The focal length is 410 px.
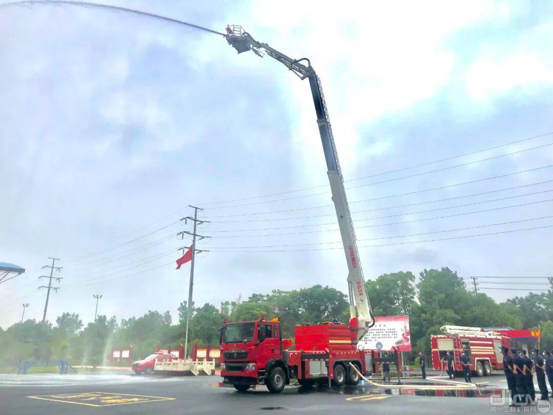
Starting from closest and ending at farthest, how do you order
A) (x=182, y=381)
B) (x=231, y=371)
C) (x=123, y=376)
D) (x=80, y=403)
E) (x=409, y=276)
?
(x=80, y=403), (x=231, y=371), (x=182, y=381), (x=123, y=376), (x=409, y=276)

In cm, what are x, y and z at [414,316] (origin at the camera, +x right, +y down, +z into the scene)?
(1917, 1519, 5691)

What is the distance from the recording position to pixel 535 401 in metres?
13.2

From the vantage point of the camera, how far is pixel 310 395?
52.9 ft

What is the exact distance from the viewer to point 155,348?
59719mm

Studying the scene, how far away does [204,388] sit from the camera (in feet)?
64.2

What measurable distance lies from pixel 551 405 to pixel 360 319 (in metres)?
9.36

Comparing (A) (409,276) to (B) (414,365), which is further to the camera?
(A) (409,276)

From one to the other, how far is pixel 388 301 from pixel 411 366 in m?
16.1

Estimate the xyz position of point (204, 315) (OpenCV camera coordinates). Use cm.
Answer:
(-1241, 1860, 7069)

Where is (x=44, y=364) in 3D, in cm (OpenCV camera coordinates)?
(-2976, 2005, 5250)

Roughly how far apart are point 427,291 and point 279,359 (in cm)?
4722

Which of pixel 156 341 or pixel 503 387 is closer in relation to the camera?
pixel 503 387

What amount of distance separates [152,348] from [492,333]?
47740 millimetres

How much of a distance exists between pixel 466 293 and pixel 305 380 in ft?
161

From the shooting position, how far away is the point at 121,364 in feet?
170

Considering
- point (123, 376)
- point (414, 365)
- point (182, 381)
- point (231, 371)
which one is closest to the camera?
point (231, 371)

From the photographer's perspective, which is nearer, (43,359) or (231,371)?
(231,371)

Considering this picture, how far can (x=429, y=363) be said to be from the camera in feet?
157

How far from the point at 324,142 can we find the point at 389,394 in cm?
1253

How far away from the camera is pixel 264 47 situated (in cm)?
2150

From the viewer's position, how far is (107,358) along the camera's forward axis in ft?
177

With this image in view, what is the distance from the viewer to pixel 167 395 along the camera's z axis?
16328mm
